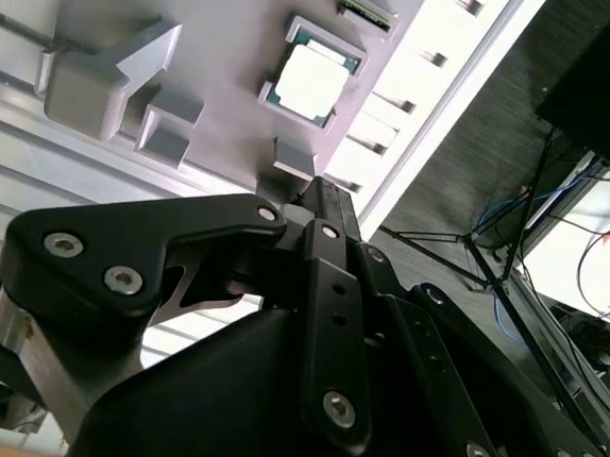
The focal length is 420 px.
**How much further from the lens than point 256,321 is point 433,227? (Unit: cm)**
Close to 134.7 cm.

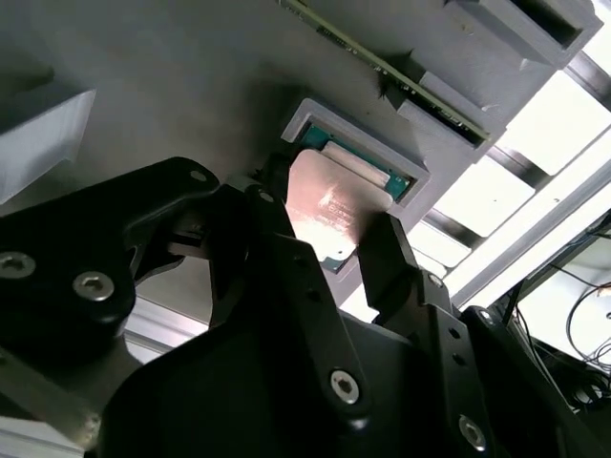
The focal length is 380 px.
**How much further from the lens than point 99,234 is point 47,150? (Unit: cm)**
Close to 5.9 cm.

